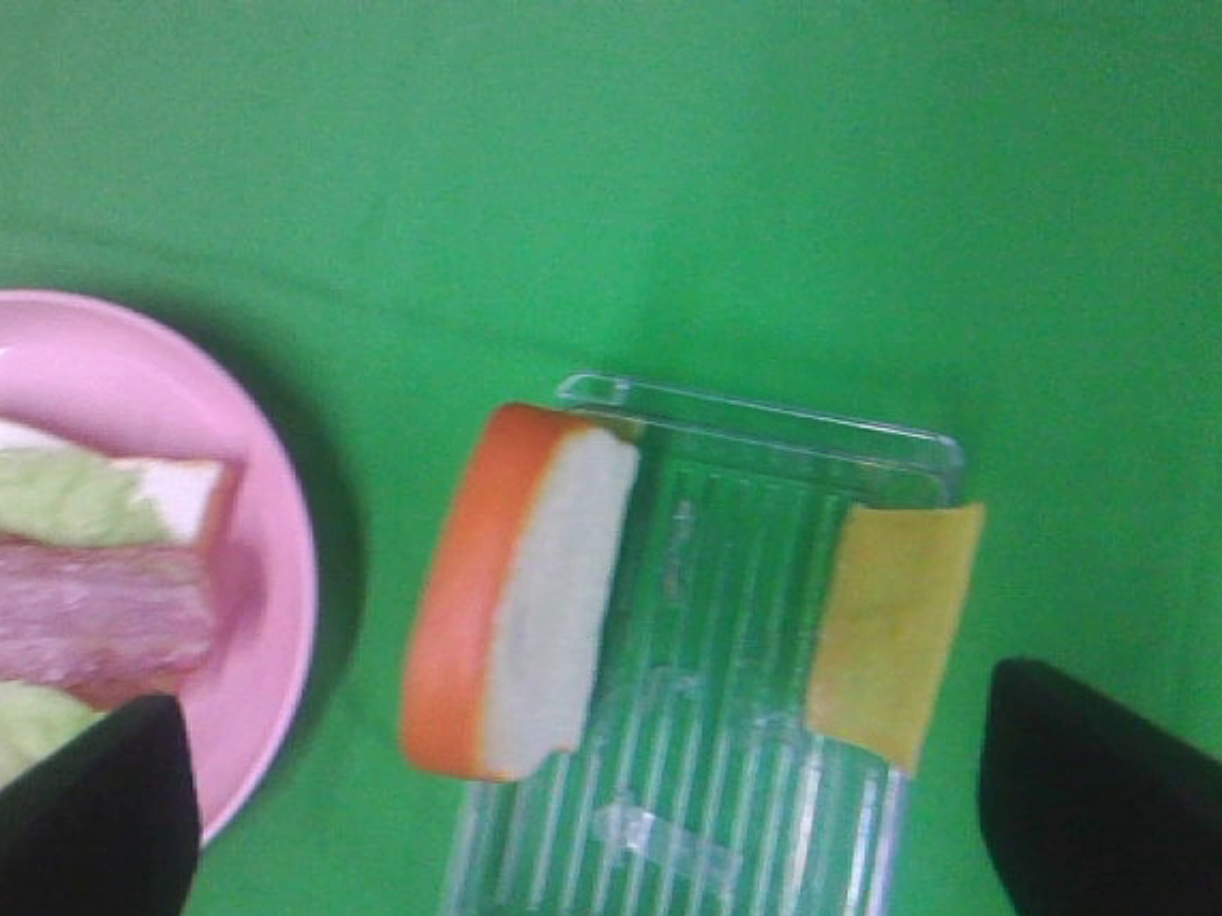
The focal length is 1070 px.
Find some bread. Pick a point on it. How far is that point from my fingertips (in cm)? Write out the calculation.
Where the fingertips would meet: at (571, 752), depth ≈ 12.0 cm
Bread: at (527, 589), depth ≈ 26.2 cm
Ahead = object depth - fingertip depth = 26.2 - 12.0 = 14.2 cm
Right of the fingertips ≈ -1.0 cm
Down from the fingertips ≈ -0.3 cm
Total distance = √(ahead² + right² + down²) = √(14.2² + (-1.0)² + (-0.3)²) = 14.2 cm
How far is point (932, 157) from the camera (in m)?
0.400
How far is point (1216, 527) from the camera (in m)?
0.391
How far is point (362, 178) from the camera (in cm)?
39.8
